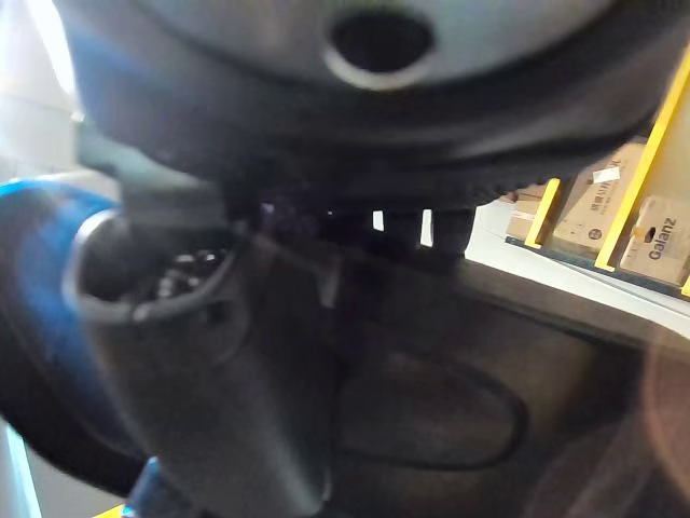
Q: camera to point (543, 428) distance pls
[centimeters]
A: 8.2
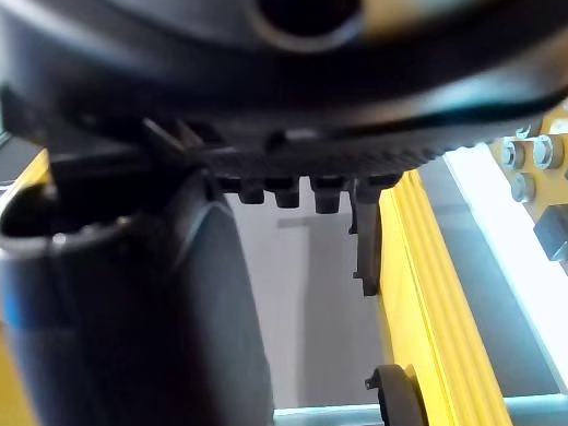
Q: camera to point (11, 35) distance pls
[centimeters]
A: 4.5
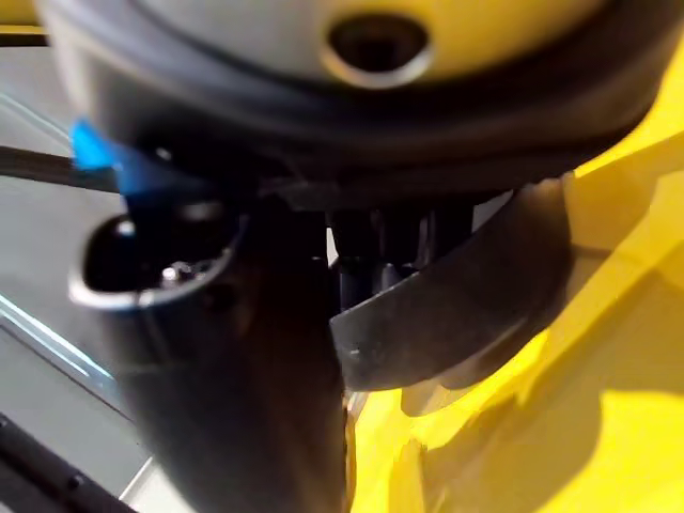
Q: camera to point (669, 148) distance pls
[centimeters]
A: 11.4
